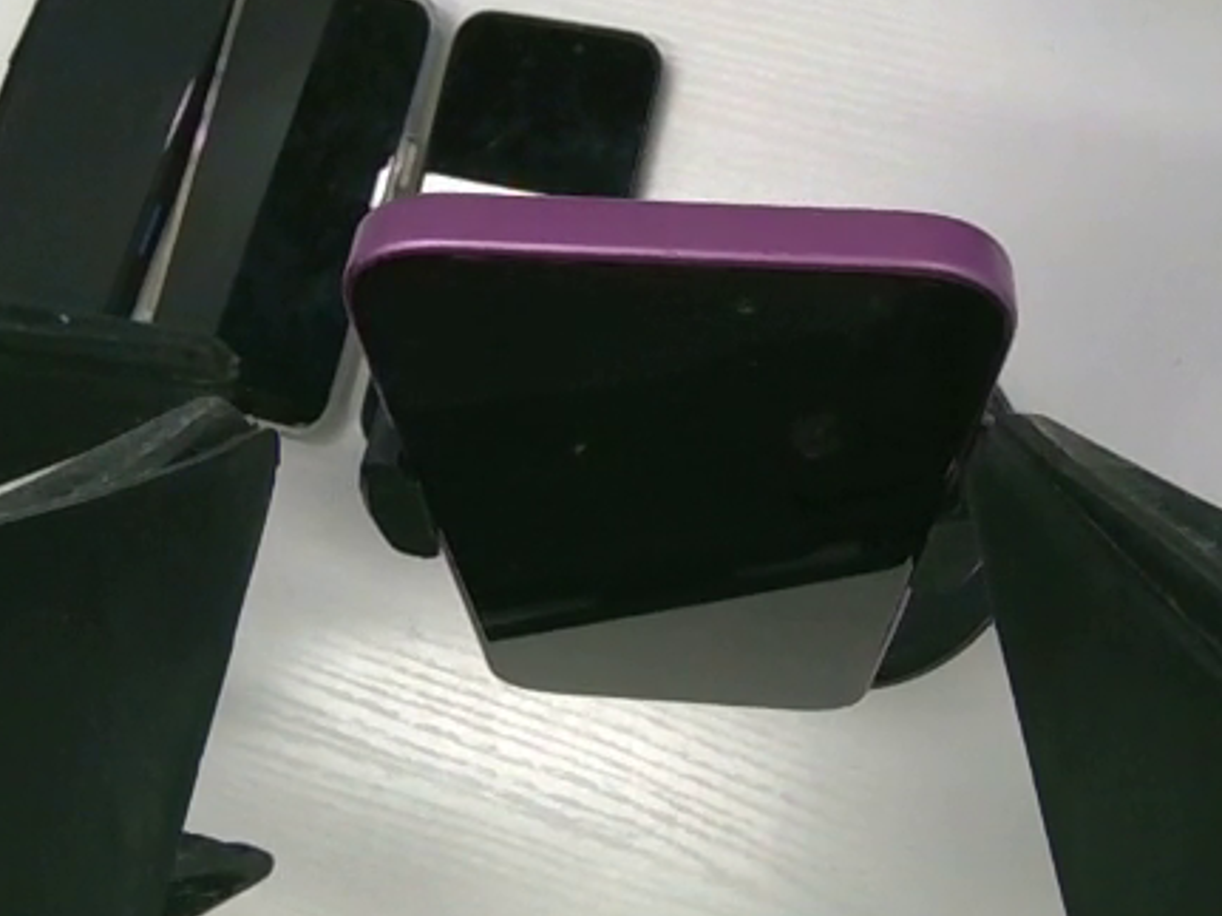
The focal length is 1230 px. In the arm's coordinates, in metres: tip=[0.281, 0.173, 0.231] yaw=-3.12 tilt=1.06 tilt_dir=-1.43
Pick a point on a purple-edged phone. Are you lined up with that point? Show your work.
Purple-edged phone: at (690, 375)
Going straight down, the gripper lands at: (613, 433)
Offset right in the picture ≈ 0.012 m
Offset up in the picture ≈ 0.005 m
Picture right, in the arm's axes = (cos(yaw), sin(yaw)) = (cos(-3.12), sin(-3.12)) = (-1.000, -0.022)
Picture up, in the arm's axes = (-sin(yaw), cos(yaw)) = (0.022, -1.000)
Move = offset right × picture right + offset up × picture up = 0.012 × (-1.000, -0.022) + 0.005 × (0.022, -1.000) = (-0.012, -0.005) m
New position = tip + move = (0.281, 0.173) + (-0.012, -0.005) = (0.269, 0.168) m
Distance to move = √((-0.012)² + (-0.005)²) = 0.013 m
Lined up (within 0.02 m)? 0.013 < 0.02, so yes
